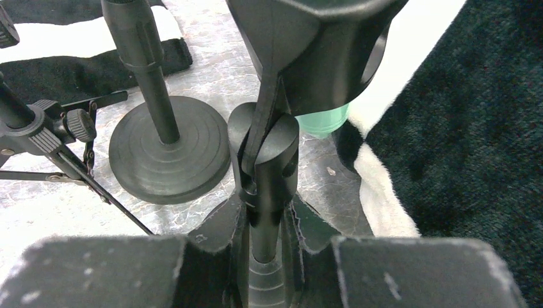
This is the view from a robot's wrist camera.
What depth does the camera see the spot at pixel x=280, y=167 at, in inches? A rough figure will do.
That's 4 inches.

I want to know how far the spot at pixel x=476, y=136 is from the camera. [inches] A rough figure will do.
Maybe 4 inches.

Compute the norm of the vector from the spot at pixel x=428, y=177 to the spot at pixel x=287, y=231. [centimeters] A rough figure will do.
Looks like 9 centimeters.

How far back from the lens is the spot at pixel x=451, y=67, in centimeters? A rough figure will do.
Roughly 12 centimeters from the viewpoint.

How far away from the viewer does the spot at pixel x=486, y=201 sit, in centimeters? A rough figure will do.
The depth is 11 centimeters.

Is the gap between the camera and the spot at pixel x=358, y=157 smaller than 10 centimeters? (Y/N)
N

